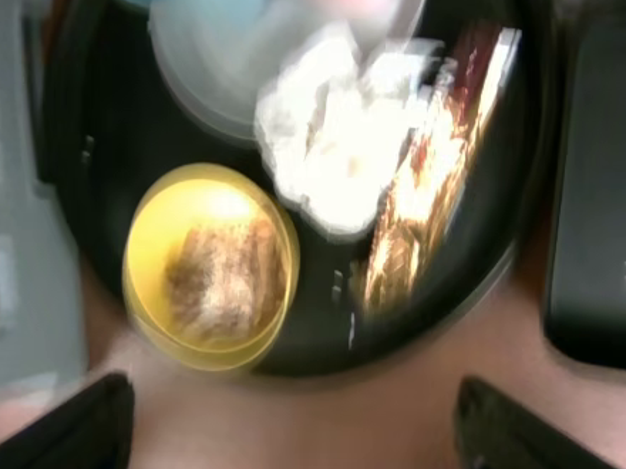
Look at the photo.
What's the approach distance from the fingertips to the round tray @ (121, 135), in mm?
297 millimeters
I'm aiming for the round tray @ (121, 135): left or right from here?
left
